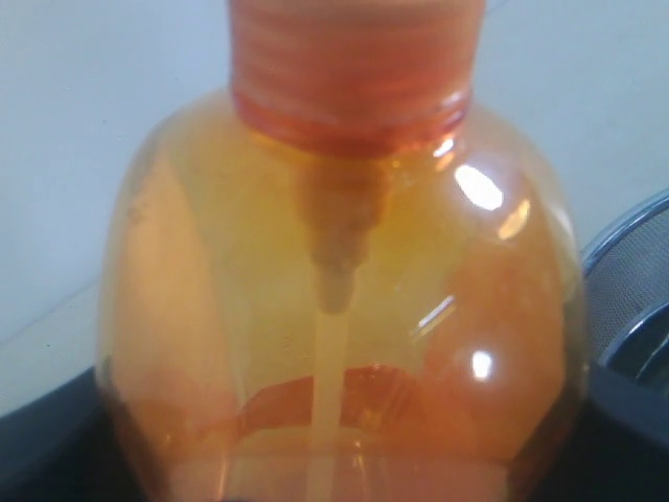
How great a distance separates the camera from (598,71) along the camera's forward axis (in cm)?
40.4

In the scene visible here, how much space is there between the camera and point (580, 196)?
32.3cm

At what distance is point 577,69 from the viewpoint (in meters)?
0.413

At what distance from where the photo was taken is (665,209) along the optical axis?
20.8 cm

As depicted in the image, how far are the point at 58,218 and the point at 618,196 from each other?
0.389m

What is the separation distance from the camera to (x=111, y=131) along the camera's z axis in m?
0.382

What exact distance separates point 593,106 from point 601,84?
28 millimetres

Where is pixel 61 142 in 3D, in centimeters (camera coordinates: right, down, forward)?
(-19.2, -6.0, 36.8)

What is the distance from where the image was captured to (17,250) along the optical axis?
0.389 m

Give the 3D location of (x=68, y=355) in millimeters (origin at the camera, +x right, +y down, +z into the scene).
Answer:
(-190, 92, 375)

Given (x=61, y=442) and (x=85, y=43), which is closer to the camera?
(x=61, y=442)

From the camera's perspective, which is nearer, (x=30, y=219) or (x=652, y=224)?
(x=652, y=224)

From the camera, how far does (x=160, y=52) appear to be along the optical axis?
0.374 metres

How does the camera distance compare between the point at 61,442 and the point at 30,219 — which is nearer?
the point at 61,442

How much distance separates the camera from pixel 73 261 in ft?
1.368

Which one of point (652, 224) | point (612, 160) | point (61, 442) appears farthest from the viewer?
point (612, 160)

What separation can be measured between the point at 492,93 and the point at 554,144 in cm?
8.8

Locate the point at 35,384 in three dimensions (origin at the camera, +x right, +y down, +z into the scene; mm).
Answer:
(-208, 110, 365)

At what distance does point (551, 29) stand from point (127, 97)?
1.209 feet

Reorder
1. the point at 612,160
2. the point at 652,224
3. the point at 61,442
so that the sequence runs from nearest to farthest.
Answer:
1. the point at 61,442
2. the point at 652,224
3. the point at 612,160

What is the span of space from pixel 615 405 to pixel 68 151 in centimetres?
38.4

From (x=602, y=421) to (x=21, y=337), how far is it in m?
0.442

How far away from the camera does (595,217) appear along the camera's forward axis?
0.309 meters
